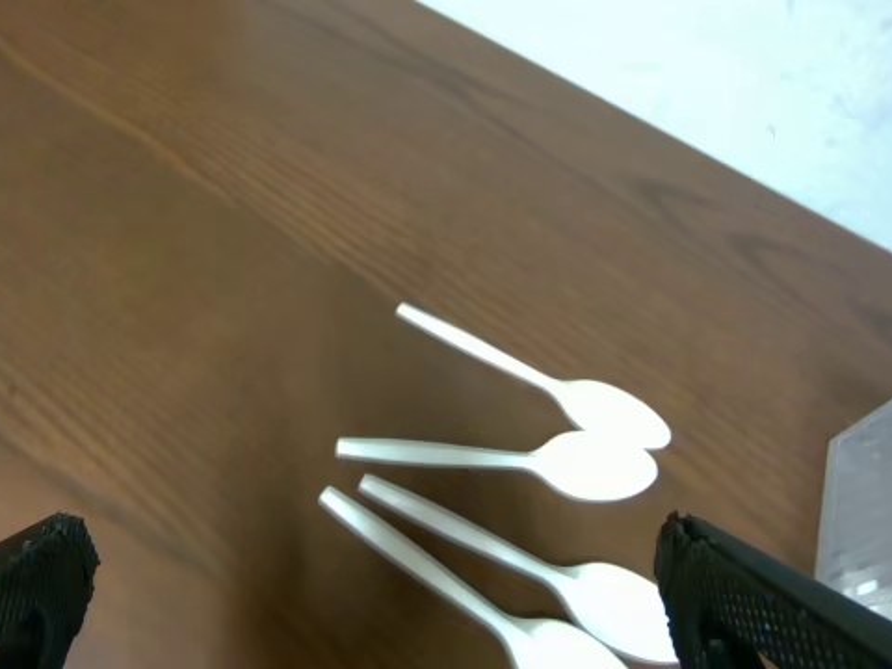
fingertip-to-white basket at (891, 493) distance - 325 mm.
